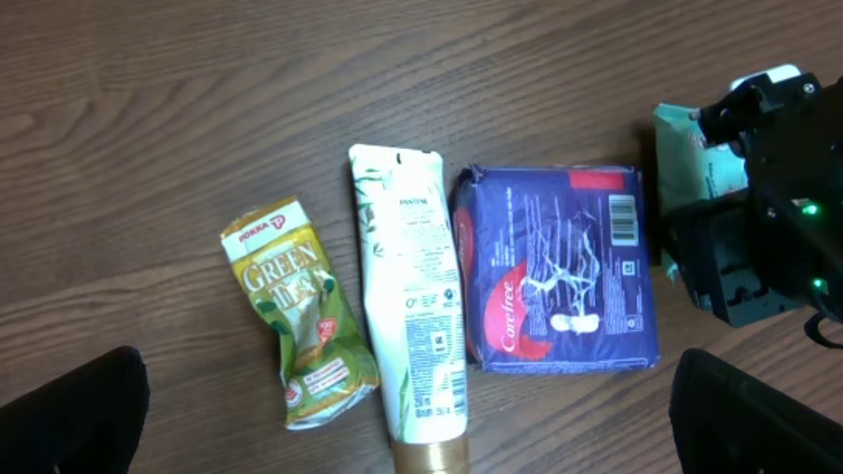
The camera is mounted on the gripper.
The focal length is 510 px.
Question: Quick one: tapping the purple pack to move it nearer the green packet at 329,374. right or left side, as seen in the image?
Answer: right

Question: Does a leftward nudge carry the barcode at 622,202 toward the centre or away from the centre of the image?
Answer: toward the centre

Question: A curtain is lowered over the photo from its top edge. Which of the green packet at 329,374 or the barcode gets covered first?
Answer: the barcode

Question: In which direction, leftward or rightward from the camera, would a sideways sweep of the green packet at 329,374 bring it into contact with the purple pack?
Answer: rightward

